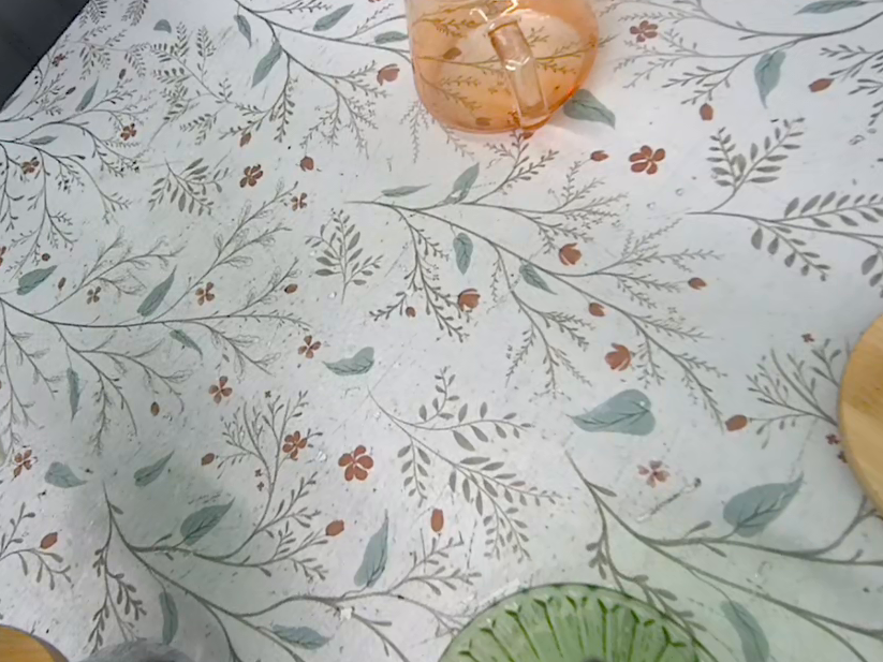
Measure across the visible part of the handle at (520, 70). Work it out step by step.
Actual span: about 4.6 cm
Edge pixels: (502, 21), (538, 118)
Span in the image = sqrt((538 - 502)^2 + (118 - 21)^2) = 103 px
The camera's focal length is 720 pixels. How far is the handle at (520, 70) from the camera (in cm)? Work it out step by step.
Distance = focal length * actual span / span in the image = 720 * 4.6 / 103 = 32.2 cm
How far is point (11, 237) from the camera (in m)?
0.523
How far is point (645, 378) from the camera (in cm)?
31.3
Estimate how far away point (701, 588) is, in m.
0.270
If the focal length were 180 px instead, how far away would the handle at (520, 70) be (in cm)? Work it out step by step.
Distance = focal length * actual span / span in the image = 180 * 4.6 / 103 = 8.0 cm
